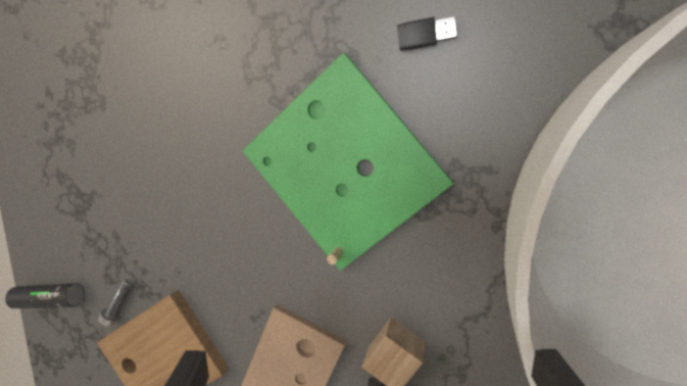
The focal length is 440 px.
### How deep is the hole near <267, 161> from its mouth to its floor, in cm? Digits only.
0.4

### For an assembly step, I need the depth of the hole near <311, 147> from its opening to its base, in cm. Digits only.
0.5

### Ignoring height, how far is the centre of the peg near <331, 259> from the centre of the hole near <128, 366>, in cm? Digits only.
22.3

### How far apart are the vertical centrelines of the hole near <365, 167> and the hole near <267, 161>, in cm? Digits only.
7.3

